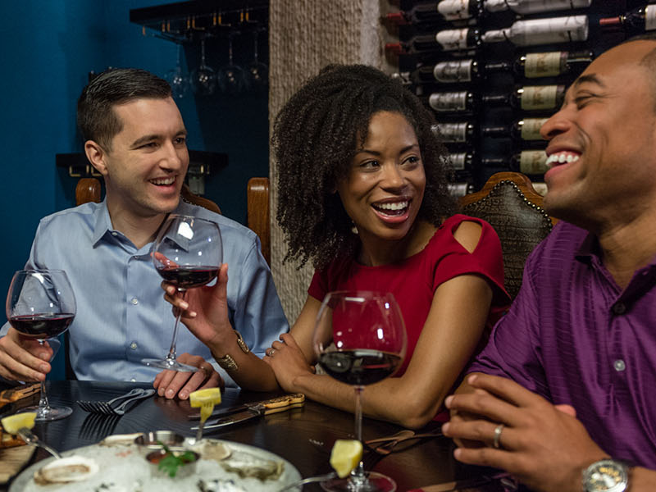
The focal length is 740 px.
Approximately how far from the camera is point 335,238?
6.42ft

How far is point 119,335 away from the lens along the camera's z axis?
205cm

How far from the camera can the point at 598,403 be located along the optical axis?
1245 mm

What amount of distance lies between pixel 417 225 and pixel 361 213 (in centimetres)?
16

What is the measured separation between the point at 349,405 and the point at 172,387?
375 mm

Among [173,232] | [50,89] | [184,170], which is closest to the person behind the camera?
[173,232]

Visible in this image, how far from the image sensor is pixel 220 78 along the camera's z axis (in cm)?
388

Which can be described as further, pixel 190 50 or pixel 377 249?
pixel 190 50

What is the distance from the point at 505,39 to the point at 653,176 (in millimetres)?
2070

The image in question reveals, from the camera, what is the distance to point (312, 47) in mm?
3299

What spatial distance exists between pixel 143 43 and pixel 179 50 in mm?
224

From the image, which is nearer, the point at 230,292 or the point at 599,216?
the point at 599,216

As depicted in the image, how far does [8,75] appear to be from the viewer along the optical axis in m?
3.89

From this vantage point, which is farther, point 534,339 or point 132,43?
point 132,43

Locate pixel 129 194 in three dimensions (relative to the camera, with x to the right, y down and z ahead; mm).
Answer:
(-583, -151, 2143)

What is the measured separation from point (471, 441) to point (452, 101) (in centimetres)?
225

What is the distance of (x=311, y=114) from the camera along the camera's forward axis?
6.14 ft

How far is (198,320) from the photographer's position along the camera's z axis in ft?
5.25

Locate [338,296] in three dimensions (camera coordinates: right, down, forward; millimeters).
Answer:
(14, 73, 1080)

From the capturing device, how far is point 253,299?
2138mm

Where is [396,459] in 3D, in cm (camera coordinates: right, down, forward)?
(10, 33, 115)

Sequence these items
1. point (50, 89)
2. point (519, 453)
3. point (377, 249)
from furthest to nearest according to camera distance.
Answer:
point (50, 89) > point (377, 249) > point (519, 453)

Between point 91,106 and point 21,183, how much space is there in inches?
78.8
